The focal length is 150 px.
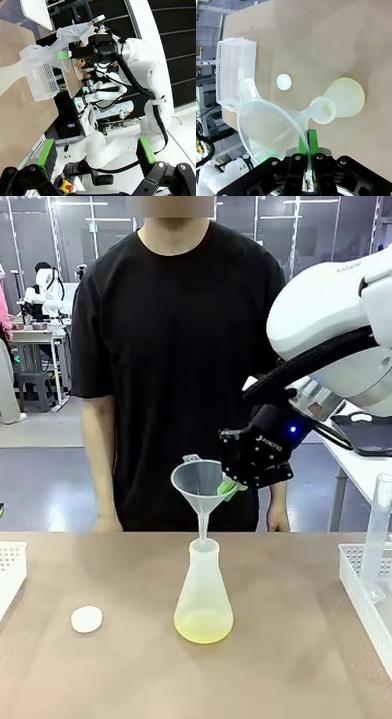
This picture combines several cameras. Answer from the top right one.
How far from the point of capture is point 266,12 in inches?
19.12

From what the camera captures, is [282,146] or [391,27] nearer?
[282,146]

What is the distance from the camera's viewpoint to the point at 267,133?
17.9 cm

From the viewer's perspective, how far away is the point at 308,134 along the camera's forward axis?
0.464 ft

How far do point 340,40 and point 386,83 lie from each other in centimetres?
16.3

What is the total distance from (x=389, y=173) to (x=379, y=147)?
0.099m

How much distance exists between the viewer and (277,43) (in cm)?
48.0

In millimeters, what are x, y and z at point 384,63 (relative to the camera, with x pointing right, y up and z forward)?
(218, 86, 305)

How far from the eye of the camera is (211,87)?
1503mm

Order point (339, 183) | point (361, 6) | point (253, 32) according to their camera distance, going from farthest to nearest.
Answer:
point (253, 32)
point (361, 6)
point (339, 183)

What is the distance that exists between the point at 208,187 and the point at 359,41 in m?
0.835

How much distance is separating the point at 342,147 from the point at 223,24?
2.826 m

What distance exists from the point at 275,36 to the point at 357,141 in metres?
0.425

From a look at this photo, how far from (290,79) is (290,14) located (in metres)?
0.216

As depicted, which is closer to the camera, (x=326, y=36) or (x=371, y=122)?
(x=371, y=122)

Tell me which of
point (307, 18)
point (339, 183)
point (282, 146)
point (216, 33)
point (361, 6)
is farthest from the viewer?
point (216, 33)

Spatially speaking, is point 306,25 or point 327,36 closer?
point 327,36

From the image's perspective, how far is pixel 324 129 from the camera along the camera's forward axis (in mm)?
430

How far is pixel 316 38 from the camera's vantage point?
39.7cm

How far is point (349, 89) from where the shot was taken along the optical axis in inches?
12.03

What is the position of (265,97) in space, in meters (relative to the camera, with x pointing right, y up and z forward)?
(-0.109, 0.001, 0.551)

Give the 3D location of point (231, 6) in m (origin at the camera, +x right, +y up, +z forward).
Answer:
(-1.079, 1.538, 2.014)

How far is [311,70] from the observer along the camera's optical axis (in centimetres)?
42.4
